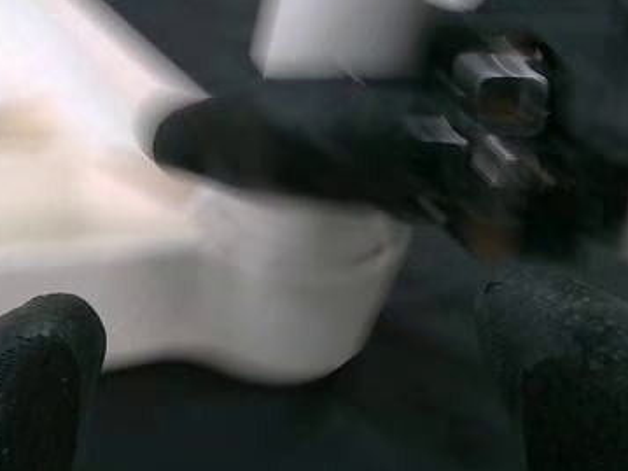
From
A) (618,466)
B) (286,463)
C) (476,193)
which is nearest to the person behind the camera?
(618,466)

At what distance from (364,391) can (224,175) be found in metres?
0.090

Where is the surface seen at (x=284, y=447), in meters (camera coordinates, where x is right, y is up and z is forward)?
(-0.008, -0.056, 0.187)

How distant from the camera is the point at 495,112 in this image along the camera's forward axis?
12.5 cm

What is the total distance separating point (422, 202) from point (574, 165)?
1.03 inches

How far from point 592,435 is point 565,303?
0.66 inches

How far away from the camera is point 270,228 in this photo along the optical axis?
7.12 inches

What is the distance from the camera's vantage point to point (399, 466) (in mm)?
193

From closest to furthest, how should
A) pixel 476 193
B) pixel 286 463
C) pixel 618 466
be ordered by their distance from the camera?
1. pixel 618 466
2. pixel 476 193
3. pixel 286 463

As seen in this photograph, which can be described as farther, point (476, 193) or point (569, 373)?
point (476, 193)

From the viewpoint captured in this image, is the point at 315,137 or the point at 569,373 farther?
the point at 315,137

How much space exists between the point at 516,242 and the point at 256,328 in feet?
0.298

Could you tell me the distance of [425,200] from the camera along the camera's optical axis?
0.130 metres

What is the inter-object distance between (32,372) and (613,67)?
10.2 cm

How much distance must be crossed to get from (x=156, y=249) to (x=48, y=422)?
0.101 m

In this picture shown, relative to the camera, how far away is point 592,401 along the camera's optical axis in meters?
0.074

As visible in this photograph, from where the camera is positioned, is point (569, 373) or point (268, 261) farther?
point (268, 261)

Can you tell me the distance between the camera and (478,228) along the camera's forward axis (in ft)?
0.416

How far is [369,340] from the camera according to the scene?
9.06 inches

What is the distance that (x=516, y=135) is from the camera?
12.7cm

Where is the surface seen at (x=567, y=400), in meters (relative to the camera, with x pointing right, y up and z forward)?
(0.027, -0.017, 0.077)

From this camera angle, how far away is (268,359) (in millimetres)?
203

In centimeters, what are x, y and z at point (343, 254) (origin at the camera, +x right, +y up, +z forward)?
(0.8, -0.5, 19.0)
